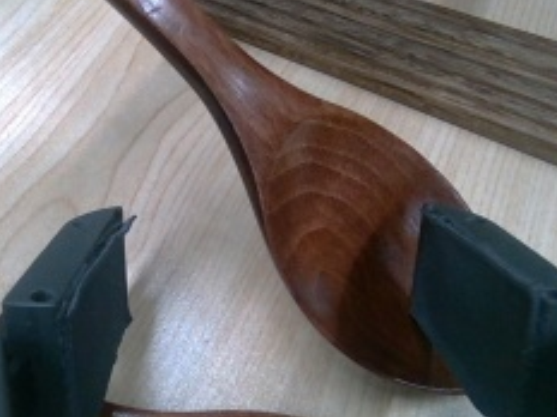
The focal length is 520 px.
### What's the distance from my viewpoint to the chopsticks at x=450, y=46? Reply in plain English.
The z-distance from the camera to the chopsticks at x=450, y=46 is 15.6 cm.

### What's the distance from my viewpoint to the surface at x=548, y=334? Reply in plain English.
The z-distance from the camera to the surface at x=548, y=334 is 6.8 cm.

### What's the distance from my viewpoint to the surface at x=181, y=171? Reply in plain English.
The z-distance from the camera to the surface at x=181, y=171 is 12.8 cm.

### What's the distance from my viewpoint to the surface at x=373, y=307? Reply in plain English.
The z-distance from the camera to the surface at x=373, y=307 is 9.1 cm.

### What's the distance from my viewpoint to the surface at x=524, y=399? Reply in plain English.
The z-distance from the camera to the surface at x=524, y=399 is 7.0 cm.

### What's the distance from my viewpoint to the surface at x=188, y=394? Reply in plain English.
The z-distance from the camera to the surface at x=188, y=394 is 10.0 cm.

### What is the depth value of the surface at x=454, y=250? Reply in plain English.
The camera sees the surface at x=454, y=250 at a depth of 8.3 cm.

